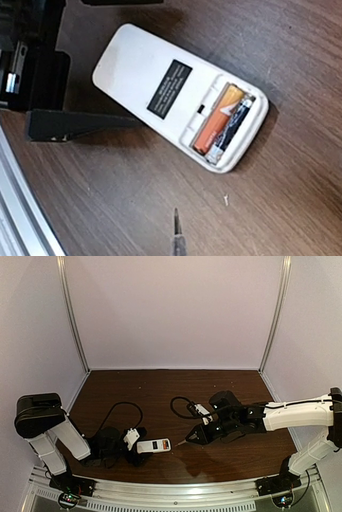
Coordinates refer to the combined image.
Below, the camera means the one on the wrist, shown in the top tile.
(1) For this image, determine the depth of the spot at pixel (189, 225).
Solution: 21.7 centimeters
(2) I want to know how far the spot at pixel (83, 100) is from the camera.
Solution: 29.3 centimeters
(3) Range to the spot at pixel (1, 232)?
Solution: 32.1 centimeters
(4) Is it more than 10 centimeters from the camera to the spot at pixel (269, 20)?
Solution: yep
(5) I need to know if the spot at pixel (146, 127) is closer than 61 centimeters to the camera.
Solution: yep
